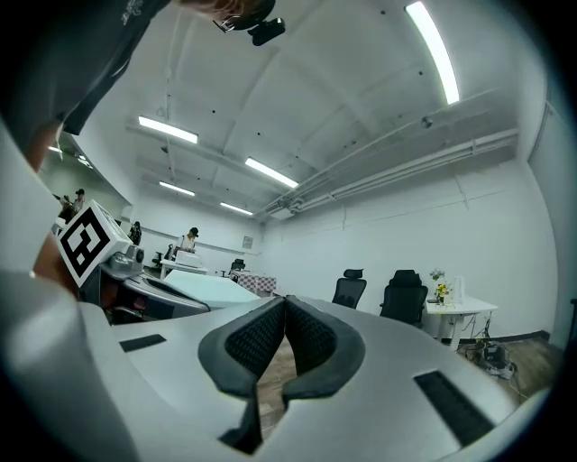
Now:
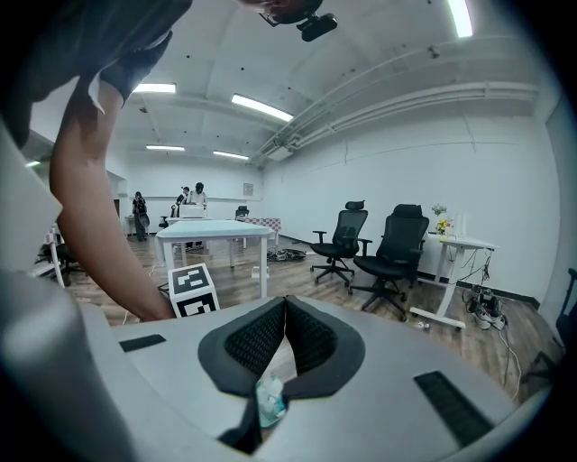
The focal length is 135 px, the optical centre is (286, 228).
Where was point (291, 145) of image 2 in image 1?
[294, 208]
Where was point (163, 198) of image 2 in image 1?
[163, 234]
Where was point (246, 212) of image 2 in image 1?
[242, 266]
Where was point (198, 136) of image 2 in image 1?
[210, 185]
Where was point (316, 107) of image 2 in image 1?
[319, 176]
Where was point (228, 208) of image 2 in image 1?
[225, 259]
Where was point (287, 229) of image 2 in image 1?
[282, 289]
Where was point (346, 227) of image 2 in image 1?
[344, 296]
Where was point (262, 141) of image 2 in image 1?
[268, 200]
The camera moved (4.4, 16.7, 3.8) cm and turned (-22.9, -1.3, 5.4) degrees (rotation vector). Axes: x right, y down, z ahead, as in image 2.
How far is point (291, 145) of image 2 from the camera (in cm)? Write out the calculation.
In image 1: (294, 208)
Lens distortion: too large to triangulate
Depth: about 344.5 cm
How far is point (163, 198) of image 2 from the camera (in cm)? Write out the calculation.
In image 1: (163, 234)
Lens distortion: too large to triangulate
Depth: about 381.8 cm
